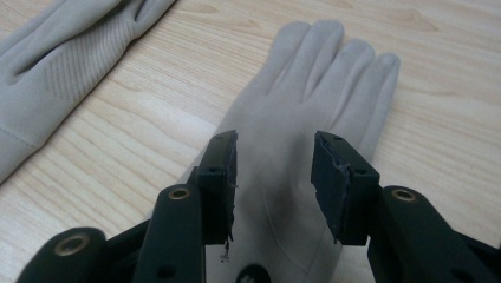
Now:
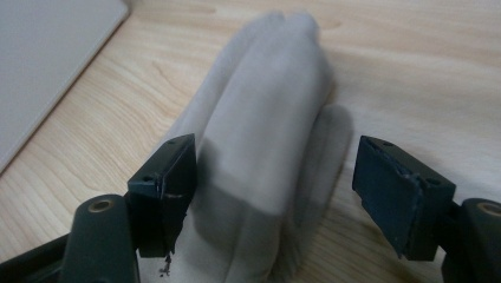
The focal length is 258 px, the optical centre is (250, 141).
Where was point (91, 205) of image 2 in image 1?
on the gripper
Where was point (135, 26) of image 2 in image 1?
out of view
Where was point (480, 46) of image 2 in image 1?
out of view
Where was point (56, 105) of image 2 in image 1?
out of view
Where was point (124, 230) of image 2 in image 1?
on the gripper
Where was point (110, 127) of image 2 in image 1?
out of view
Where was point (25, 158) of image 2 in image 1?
out of view
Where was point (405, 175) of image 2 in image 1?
on the gripper
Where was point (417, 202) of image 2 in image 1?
on the gripper
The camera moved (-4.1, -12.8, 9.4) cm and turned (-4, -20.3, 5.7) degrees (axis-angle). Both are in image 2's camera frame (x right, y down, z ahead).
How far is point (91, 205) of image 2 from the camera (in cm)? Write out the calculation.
Match in image 1: it moves with the camera, so can't triangulate
Estimated depth ≈ 6.5 cm
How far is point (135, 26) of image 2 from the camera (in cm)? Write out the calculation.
Match in image 1: out of view, so can't triangulate
Estimated depth ≈ 22.8 cm
